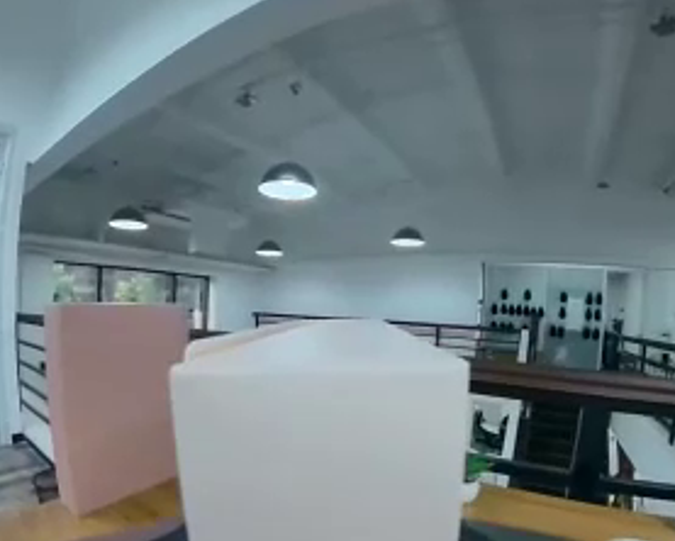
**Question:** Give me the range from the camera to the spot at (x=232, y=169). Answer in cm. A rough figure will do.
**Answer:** about 583 cm

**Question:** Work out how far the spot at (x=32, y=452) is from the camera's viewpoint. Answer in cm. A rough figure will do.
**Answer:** about 193 cm

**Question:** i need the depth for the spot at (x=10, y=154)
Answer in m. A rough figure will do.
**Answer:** about 2.21 m

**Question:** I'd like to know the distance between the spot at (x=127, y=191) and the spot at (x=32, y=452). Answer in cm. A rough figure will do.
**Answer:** about 475 cm

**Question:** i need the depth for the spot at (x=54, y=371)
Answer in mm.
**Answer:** about 422 mm

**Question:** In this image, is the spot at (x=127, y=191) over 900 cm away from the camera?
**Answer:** no

